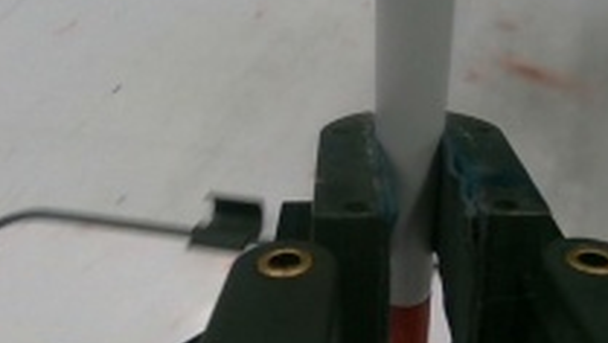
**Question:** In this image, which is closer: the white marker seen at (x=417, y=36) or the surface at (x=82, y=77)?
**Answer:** white marker seen at (x=417, y=36)

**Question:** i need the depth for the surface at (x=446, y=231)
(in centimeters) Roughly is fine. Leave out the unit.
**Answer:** 9

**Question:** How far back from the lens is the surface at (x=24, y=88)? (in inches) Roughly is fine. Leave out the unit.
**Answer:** 10

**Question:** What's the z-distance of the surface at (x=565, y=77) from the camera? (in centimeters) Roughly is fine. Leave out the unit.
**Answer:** 23

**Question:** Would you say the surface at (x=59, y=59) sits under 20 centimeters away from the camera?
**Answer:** No

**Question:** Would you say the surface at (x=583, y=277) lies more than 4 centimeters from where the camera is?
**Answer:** Yes

